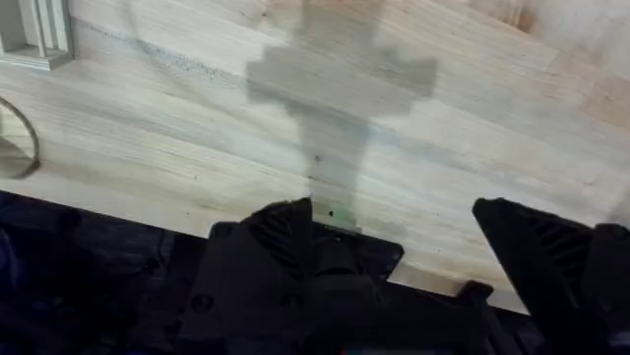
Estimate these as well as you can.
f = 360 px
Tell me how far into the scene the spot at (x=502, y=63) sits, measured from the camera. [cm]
It's 37.2 centimeters away.
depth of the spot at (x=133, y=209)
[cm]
That's 44.6 centimeters.
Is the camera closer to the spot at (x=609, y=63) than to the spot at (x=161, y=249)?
Yes.
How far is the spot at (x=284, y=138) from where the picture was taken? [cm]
Looks like 40.5 centimeters.
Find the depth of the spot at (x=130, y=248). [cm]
Roughly 134.7 centimeters from the viewpoint.
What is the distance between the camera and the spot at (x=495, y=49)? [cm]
36.5 centimeters.
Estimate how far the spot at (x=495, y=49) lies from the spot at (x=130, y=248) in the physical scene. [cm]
Just about 136.7 centimeters.
